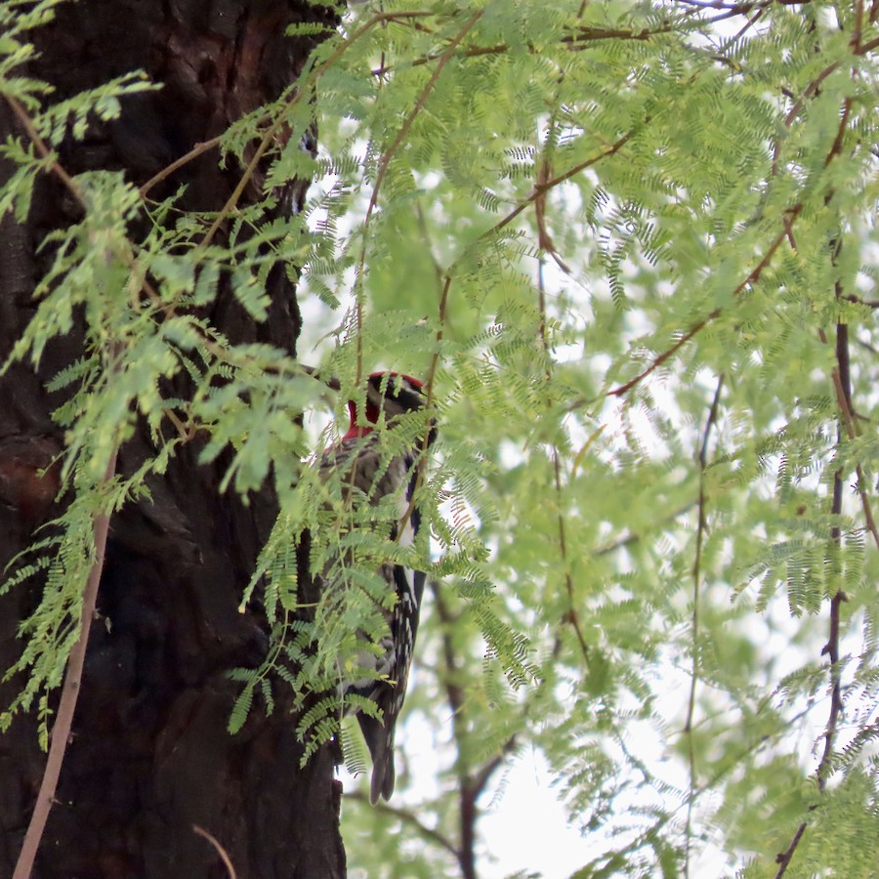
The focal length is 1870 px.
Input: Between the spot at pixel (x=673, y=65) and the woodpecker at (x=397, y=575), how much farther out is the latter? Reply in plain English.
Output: The woodpecker at (x=397, y=575) is 0.311 meters farther back.
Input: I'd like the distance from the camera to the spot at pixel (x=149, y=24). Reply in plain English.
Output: The depth is 0.608 meters.
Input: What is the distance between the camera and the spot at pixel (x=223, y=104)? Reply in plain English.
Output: Close to 0.623 meters.
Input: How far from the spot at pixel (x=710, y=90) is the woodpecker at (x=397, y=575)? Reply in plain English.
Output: They're about 0.366 meters apart.
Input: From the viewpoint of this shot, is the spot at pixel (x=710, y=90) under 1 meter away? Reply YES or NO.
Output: YES.
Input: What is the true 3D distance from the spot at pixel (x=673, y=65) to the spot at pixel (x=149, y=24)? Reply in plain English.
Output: Around 0.171 meters, point to point.
